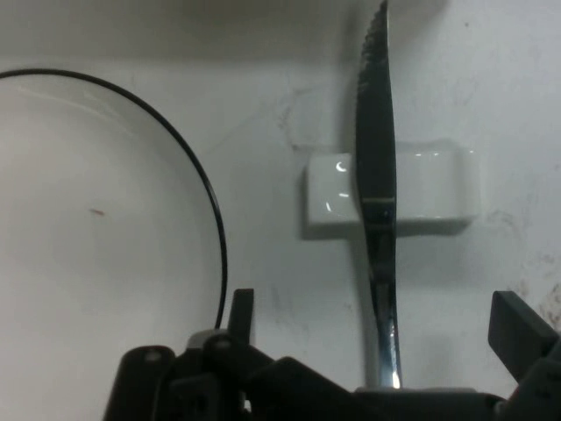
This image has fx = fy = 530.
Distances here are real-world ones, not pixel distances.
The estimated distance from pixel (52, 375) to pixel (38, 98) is 12.7 centimetres.
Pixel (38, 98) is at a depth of 24.9 centimetres.
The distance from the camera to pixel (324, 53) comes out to 24.9 centimetres.
